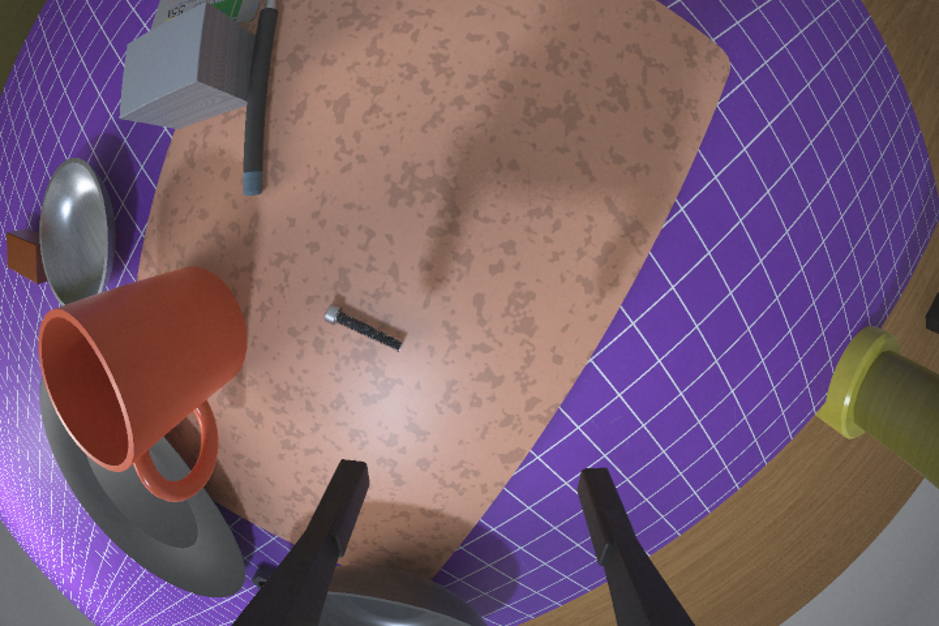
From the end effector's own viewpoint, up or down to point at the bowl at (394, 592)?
Down.

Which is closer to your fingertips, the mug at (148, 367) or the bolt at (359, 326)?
The bolt.

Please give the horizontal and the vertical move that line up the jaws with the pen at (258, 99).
10.0cm left; 13.5cm up.

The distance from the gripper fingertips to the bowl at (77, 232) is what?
~29.2cm.

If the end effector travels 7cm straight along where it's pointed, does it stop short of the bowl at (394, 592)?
No.

